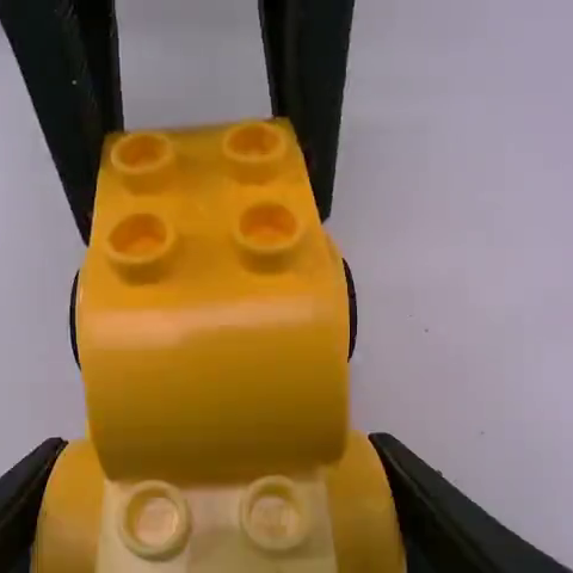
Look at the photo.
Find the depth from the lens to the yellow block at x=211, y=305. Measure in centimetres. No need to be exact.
about 6 cm
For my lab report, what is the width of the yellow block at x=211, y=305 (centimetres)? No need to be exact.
about 3 cm
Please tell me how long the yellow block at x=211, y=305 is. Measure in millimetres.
about 52 mm
